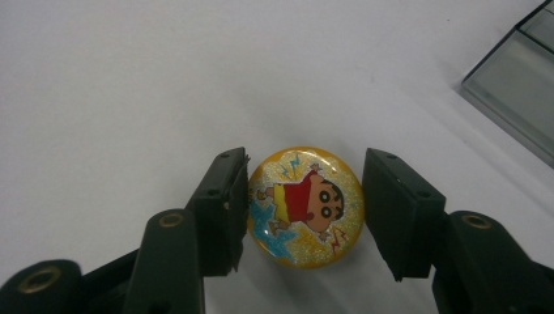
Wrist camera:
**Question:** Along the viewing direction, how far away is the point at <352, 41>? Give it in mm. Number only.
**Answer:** 172

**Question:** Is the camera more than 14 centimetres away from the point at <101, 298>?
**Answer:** No.

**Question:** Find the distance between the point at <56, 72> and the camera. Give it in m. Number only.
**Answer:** 0.150

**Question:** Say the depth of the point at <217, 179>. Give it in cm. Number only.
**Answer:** 7.6

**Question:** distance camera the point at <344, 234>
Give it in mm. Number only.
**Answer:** 84

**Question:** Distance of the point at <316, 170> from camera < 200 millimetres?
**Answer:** Yes.

